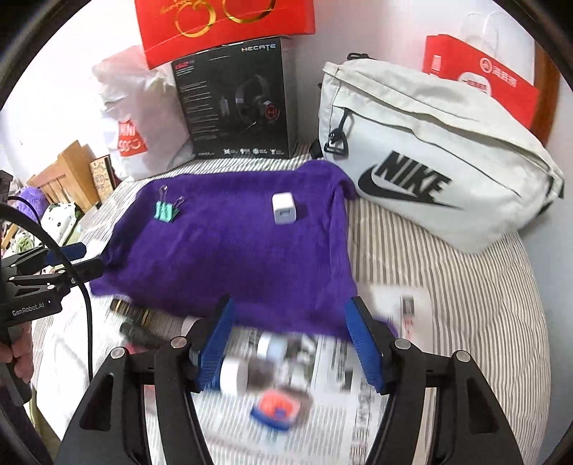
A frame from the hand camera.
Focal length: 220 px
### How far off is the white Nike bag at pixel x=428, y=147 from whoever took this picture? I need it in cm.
The depth is 20.2 cm.

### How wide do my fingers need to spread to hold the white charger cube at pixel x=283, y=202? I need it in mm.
I'd estimate 27 mm.

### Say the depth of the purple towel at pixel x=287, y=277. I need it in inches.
That's 9.2 in.

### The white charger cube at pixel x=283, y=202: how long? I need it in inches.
Somewhere around 1.6 in.

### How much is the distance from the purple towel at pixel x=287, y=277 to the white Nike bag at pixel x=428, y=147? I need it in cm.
About 22.1 cm.

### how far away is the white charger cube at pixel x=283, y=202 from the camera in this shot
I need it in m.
The camera is 0.272 m from the white charger cube at pixel x=283, y=202.

